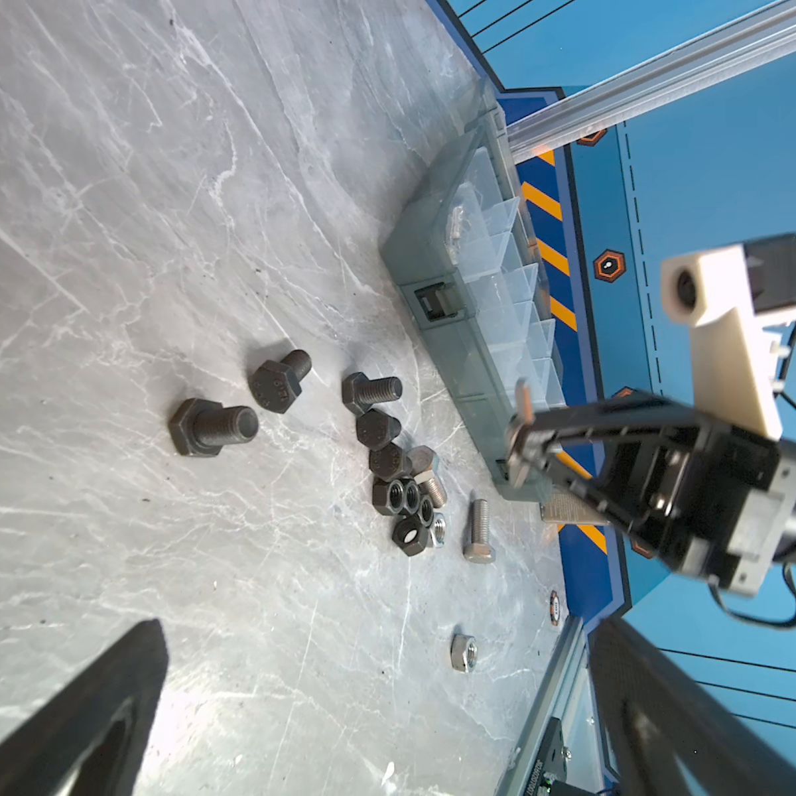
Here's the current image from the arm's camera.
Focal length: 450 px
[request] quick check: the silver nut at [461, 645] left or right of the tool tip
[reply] Right.
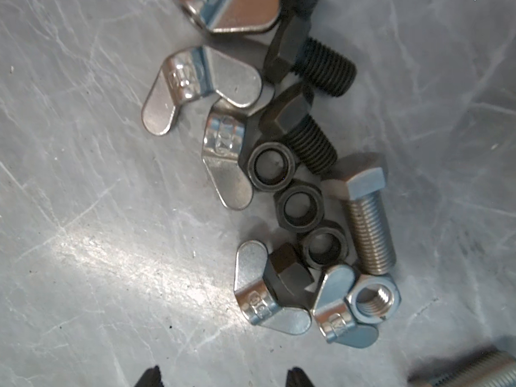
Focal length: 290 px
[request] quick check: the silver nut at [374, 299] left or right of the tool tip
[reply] Right.
